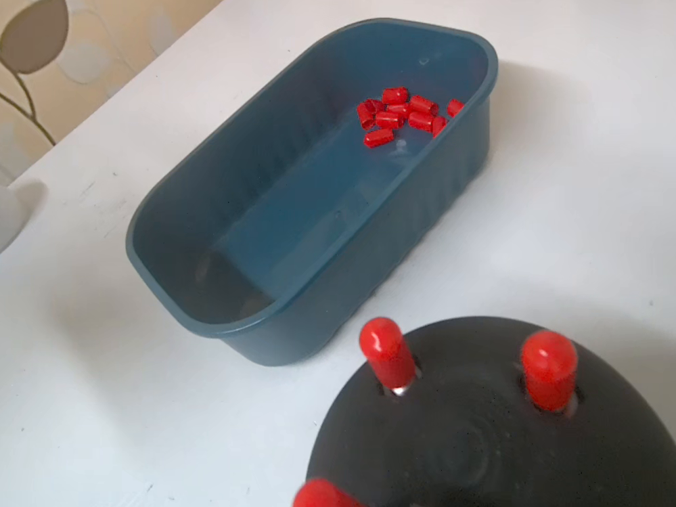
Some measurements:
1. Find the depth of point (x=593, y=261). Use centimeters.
Approximately 25 centimeters
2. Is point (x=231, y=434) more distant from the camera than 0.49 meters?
No
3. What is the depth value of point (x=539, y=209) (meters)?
Approximately 0.29 meters
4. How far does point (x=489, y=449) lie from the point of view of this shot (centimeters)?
Approximately 10 centimeters
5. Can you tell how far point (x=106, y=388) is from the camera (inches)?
Approximately 13 inches
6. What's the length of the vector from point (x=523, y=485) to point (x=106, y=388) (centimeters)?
Approximately 31 centimeters
